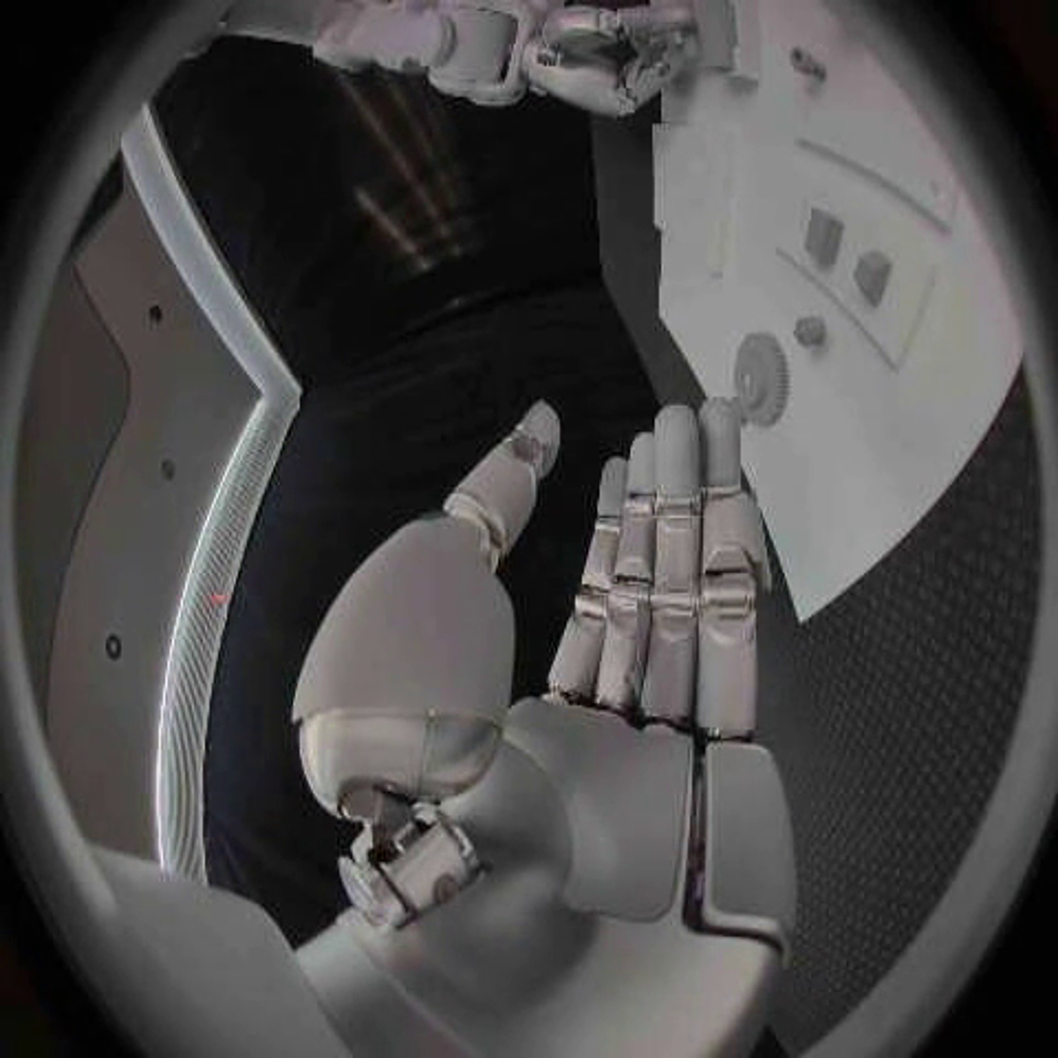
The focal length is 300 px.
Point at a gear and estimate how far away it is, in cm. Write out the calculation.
Pixel: (761, 373)
Endpoints: (761, 333), (761, 424)
Size in pixels = 424 - 333 = 91 px
Physical size ~ 5.2 cm
Distance = focal length * physical size / size in pixels = 300 * 5.2 / 91 = 17.1 cm
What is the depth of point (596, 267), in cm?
77.6
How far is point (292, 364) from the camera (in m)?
1.078
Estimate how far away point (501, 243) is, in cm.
72.6
